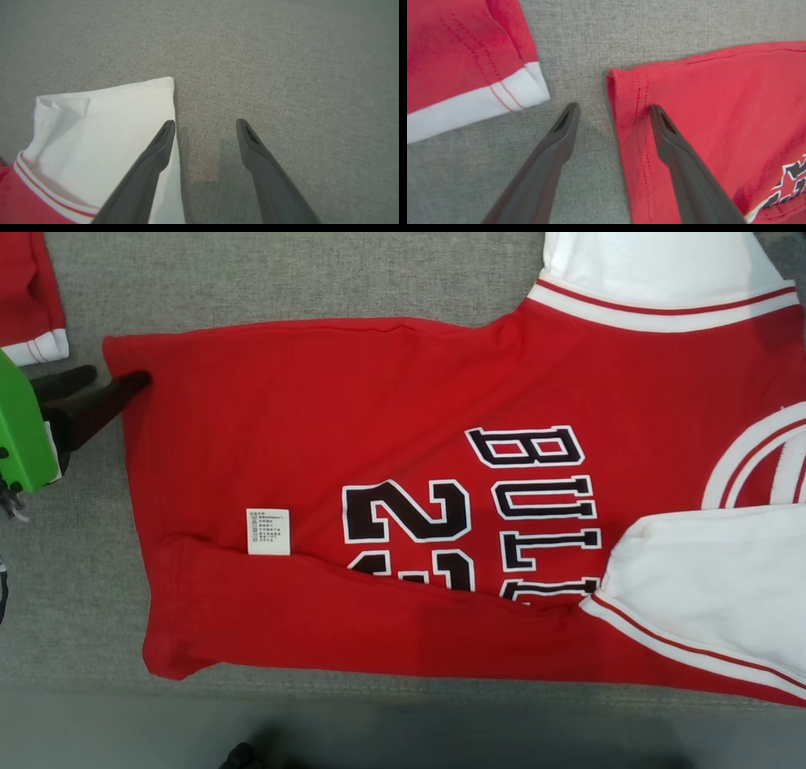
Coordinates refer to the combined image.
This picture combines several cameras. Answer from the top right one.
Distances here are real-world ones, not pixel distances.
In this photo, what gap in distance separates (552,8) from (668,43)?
0.07m

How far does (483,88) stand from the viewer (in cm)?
7.2

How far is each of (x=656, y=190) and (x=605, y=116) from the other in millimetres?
63

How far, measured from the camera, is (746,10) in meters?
0.12

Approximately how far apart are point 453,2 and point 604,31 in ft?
0.21

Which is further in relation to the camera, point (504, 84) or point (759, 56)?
point (759, 56)

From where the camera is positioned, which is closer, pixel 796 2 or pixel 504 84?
pixel 504 84

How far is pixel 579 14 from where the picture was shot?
0.283 ft

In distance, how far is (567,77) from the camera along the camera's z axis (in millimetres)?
91

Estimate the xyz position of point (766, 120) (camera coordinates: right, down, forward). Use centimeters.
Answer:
(12.9, 0.7, 13.8)

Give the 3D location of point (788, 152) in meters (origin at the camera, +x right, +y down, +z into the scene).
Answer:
(0.160, 0.036, 0.149)

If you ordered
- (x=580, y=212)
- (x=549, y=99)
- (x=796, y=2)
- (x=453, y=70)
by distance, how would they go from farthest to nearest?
(x=796, y=2)
(x=580, y=212)
(x=549, y=99)
(x=453, y=70)

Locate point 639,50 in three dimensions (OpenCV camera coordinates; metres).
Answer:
(0.019, -0.036, 0.099)

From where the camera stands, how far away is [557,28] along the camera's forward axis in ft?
0.28

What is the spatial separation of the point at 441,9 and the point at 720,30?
0.495ft

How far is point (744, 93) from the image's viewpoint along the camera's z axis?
0.416 ft

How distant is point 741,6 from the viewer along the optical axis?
0.381ft

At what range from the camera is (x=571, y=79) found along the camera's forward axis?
92 mm

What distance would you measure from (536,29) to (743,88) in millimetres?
144

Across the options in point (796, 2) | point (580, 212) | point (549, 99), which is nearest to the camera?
point (549, 99)

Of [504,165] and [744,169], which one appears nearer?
[504,165]

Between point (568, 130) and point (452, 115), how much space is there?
4.8 cm

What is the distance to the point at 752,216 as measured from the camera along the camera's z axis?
14.3cm
